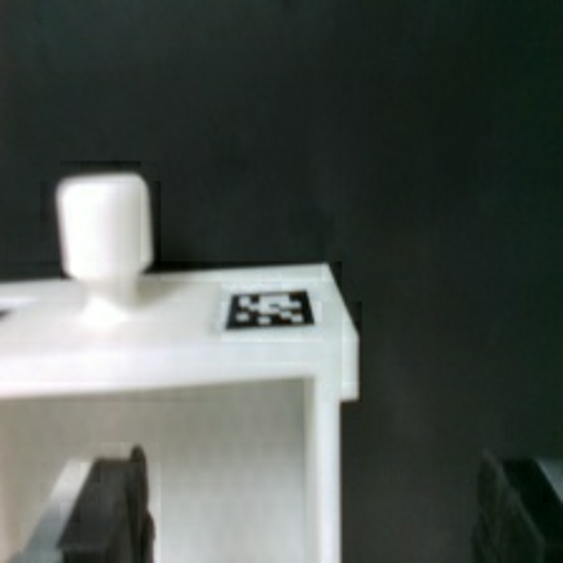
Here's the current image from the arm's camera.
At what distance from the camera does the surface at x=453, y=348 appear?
13.2 cm.
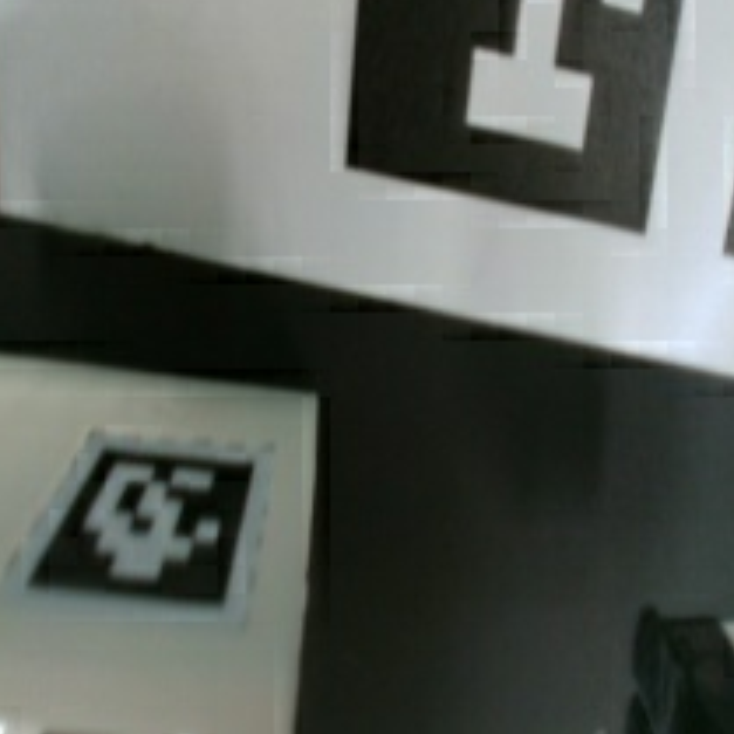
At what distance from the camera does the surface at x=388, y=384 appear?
9.2 cm.
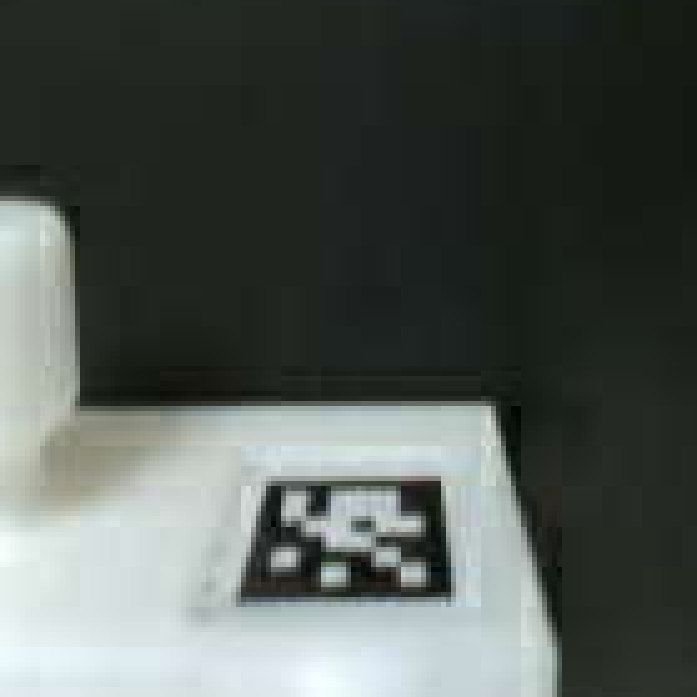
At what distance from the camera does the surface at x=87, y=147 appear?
10.7 cm.
